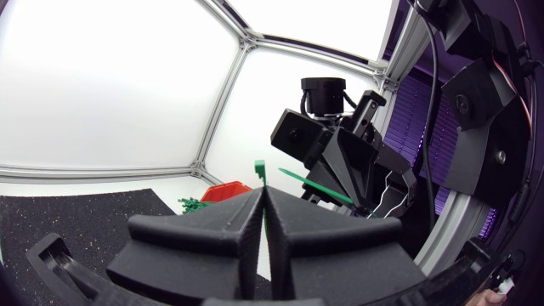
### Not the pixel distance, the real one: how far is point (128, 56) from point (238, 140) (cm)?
About 62.4 cm.

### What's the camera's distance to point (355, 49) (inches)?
About 25.1 in.

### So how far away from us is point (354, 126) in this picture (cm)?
About 18.0 cm.

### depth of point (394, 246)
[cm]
About 3.4 cm.

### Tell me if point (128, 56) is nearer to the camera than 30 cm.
No.

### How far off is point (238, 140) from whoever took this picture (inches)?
About 36.8 in.

